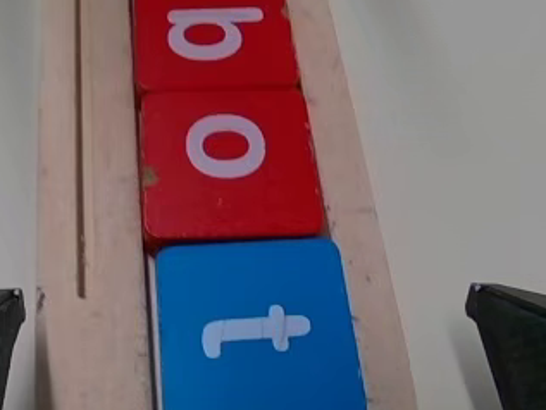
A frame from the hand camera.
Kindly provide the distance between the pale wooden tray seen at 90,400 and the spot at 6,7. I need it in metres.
approximately 0.089 metres

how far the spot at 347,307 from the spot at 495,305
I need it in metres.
approximately 0.020 metres

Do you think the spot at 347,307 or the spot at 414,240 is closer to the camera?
the spot at 347,307

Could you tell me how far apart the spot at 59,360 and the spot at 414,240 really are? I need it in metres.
approximately 0.065 metres

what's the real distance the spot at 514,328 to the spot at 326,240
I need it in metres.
approximately 0.030 metres

